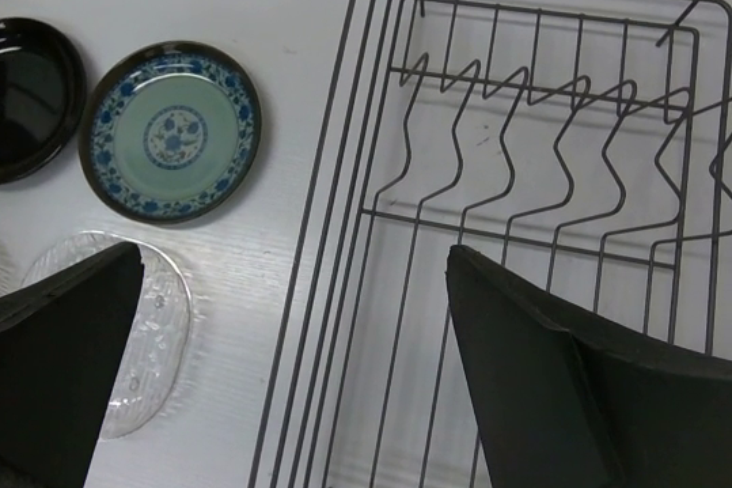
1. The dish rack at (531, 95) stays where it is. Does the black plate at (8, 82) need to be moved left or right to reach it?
right
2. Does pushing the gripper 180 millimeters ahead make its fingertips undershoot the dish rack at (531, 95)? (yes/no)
Yes
